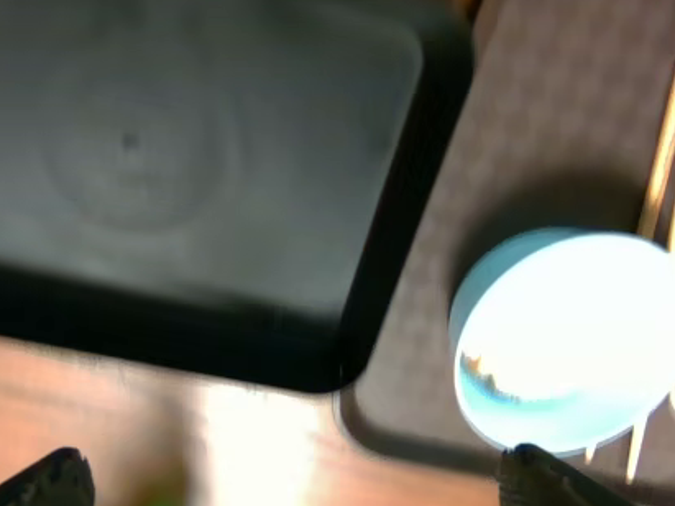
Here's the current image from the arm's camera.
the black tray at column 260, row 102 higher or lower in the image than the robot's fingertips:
higher
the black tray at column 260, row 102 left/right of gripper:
left
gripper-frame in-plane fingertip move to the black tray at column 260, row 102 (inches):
left: 0.6, up: 1.5
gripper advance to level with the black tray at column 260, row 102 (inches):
7.5
